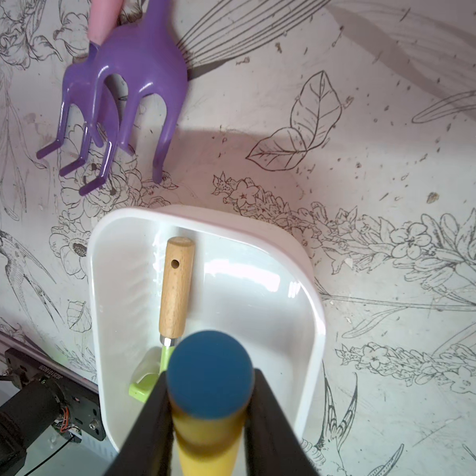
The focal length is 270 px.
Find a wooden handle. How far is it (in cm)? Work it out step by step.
Location: (181, 246)
Endpoints: (170, 338), (181, 237)
Size in the image = sqrt((181 - 170)**2 + (338 - 237)**2) = 102 px
Physical size ~ 8.2 cm
Depth = focal length * physical size / size in the image = 270 * 8.2 / 102 = 21.7 cm
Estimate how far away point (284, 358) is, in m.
0.222
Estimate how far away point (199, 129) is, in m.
0.203
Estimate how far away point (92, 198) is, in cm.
26.9
